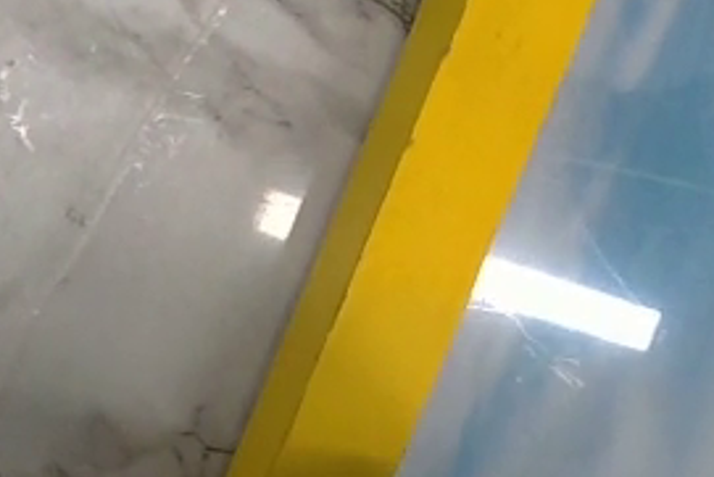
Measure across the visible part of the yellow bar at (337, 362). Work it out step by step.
Real size: about 2.6 cm
Edge pixels: (282, 339), (425, 399)
Size in pixels = sqrt((425 - 282)^2 + (399 - 339)^2) = 155 px
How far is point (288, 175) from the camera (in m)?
0.179
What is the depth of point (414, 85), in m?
0.164
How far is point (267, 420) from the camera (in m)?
0.173
